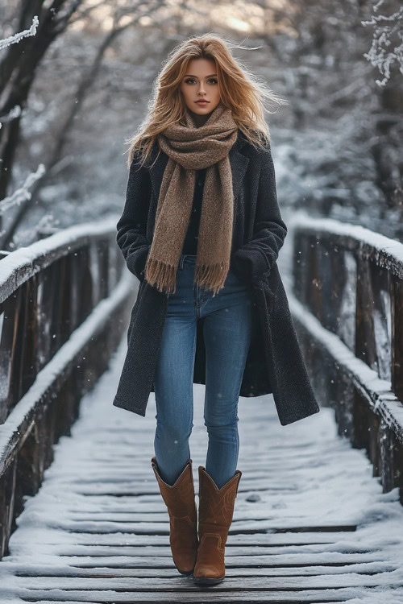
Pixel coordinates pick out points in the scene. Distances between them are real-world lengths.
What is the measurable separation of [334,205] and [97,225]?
10.3 metres

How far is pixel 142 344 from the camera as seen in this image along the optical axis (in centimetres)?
546

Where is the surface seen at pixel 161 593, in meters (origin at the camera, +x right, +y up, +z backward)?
(-0.13, -0.98, -5.56)

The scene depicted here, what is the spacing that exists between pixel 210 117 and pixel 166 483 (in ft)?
4.12

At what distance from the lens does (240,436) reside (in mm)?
10086

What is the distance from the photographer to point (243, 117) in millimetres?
5625

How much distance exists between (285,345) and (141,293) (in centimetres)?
55

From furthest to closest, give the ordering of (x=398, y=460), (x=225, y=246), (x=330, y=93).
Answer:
(x=330, y=93) → (x=398, y=460) → (x=225, y=246)

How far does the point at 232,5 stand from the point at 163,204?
22.9m

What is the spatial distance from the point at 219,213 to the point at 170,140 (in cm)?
36

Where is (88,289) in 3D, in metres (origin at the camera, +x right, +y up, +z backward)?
(-0.85, 0.09, -12.41)

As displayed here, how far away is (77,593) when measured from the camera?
18.3 ft

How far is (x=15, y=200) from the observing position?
1044 cm

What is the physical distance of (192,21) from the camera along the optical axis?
28186 mm

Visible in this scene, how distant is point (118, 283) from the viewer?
18.8 m

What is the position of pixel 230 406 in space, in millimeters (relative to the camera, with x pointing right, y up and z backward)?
(100, -353, -5573)

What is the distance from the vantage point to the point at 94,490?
802 centimetres

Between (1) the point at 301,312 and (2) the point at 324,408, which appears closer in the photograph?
(2) the point at 324,408

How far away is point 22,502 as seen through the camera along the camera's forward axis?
23.9 feet

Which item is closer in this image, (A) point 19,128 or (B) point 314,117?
(A) point 19,128

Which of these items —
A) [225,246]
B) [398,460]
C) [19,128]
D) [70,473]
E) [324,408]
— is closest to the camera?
[225,246]

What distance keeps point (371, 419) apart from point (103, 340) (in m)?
5.38
